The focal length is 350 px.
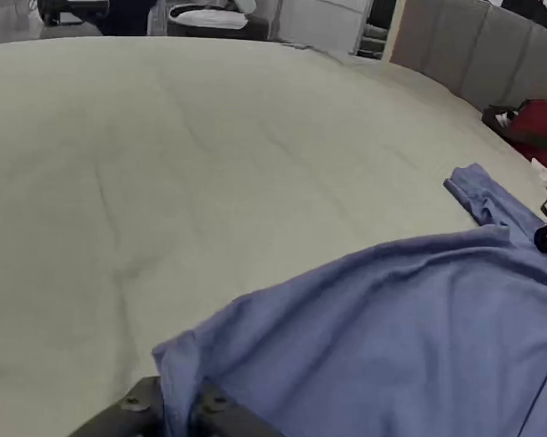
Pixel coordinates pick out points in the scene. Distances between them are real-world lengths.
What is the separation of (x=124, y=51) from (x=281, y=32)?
300.3cm

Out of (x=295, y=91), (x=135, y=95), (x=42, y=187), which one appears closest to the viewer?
(x=42, y=187)

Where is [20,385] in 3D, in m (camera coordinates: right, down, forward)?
(-0.117, 0.083, 0.124)

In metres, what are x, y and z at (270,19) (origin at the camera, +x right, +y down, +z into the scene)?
(0.070, -2.007, 3.229)

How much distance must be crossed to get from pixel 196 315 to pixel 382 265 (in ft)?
0.420

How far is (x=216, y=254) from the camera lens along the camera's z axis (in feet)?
0.769

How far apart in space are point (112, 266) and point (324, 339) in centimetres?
13.4

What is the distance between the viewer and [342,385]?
167mm

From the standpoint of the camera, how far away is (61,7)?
2446 mm

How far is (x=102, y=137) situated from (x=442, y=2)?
1208 millimetres

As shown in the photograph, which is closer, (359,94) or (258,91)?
(258,91)

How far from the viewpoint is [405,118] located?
2.143 feet

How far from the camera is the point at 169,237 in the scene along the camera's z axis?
233 mm

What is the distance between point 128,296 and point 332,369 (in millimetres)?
122

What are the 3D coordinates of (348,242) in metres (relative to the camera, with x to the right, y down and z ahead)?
(0.062, 0.019, 0.287)

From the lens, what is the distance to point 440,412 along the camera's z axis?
0.551 feet

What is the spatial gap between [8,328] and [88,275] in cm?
5.9

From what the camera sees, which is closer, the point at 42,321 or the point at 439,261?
the point at 42,321

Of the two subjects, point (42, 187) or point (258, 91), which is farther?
point (258, 91)

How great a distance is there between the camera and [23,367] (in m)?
0.131

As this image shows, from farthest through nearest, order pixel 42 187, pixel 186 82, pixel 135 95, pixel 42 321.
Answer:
pixel 186 82 → pixel 135 95 → pixel 42 187 → pixel 42 321

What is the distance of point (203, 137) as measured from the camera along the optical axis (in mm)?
364

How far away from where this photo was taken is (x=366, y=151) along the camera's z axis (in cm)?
45.5
